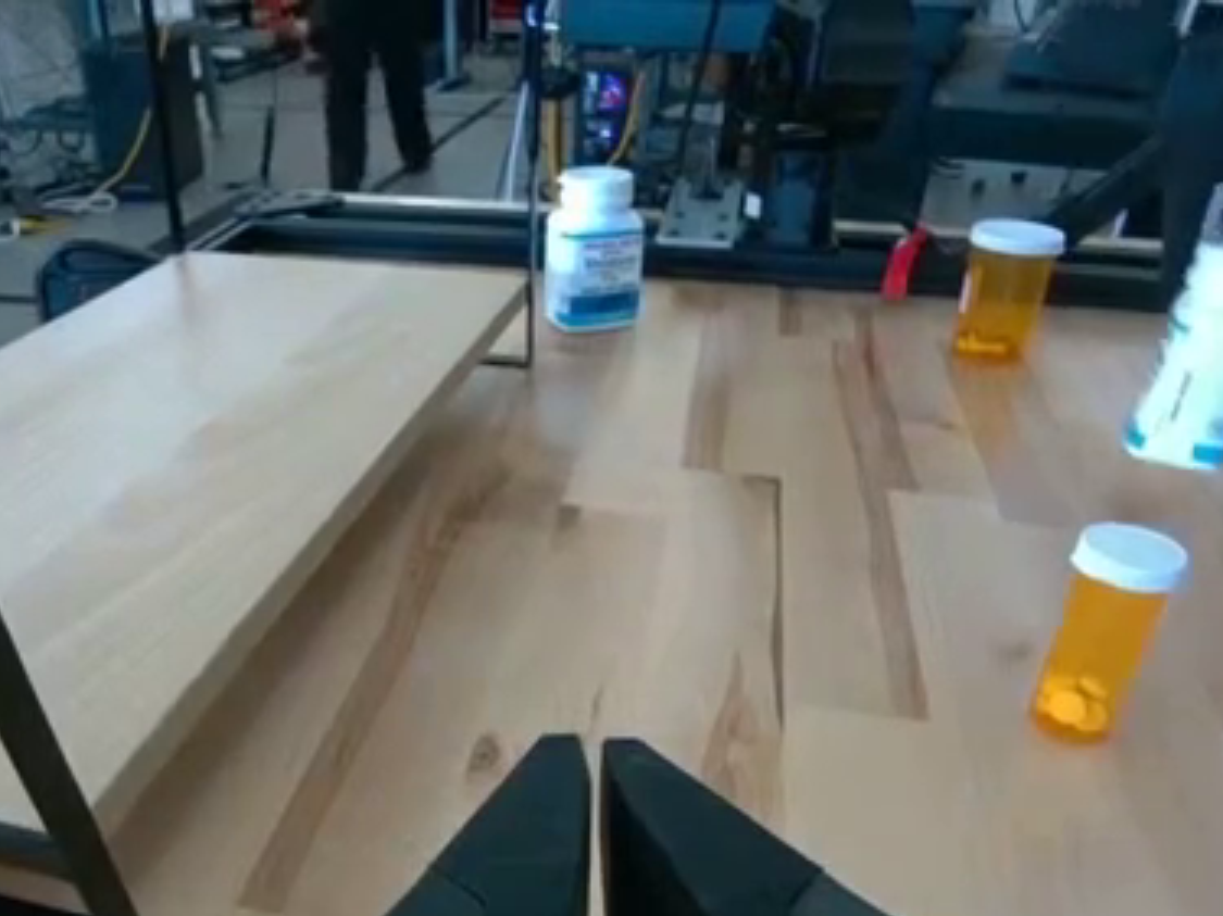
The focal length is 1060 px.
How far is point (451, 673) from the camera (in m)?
0.393
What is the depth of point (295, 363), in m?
0.490
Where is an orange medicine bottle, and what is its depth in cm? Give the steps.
Position in the image: (1130, 559)
Edge pixels: (1047, 733), (1144, 530)
Size in pixels = sqrt((1144 - 1047)^2 + (733 - 530)^2) = 225 px
Physical size: about 7.6 cm
Distance from the camera = focal length * physical size / size in pixels = 1060 * 7.6 / 225 = 35.8 cm
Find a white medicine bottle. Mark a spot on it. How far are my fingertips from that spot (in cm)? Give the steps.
Where the fingertips would meet: pixel (596, 778), depth: about 11.0 cm
White medicine bottle: pixel (595, 226), depth: about 64.8 cm
Ahead = object depth - fingertip depth = 64.8 - 11.0 = 53.8 cm
Right of the fingertips: about 4.9 cm
Down from the fingertips: about -24.5 cm
Distance = sqrt(ahead^2 + right^2 + down^2) = sqrt(53.8^2 + 4.9^2 + (-24.5)^2) = 59.3 cm
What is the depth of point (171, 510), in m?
0.390
